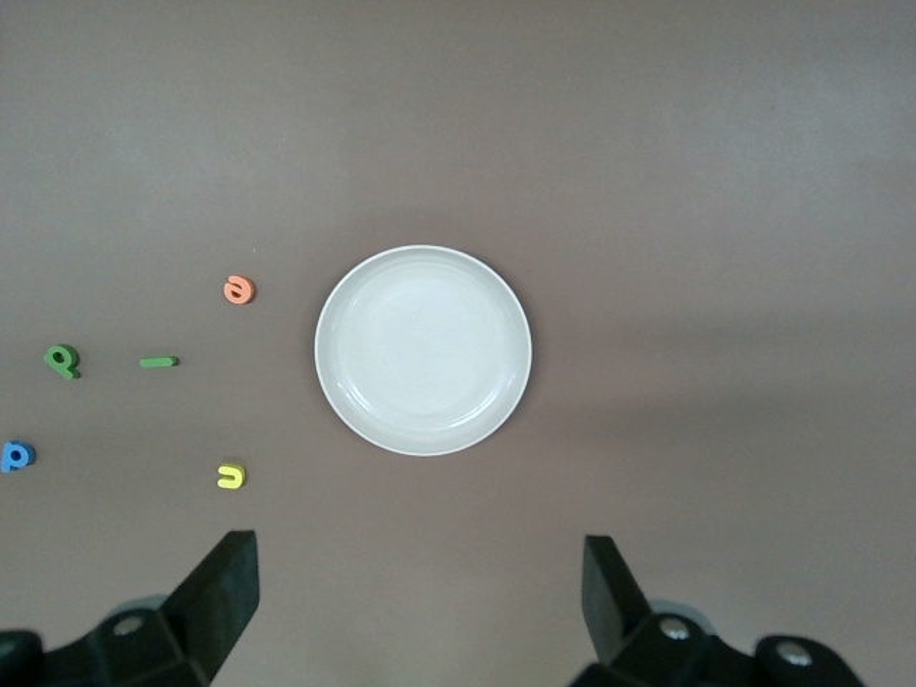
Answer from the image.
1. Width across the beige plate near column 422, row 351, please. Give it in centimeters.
around 20.0 centimeters
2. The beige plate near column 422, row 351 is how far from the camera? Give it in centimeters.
around 52.8 centimeters
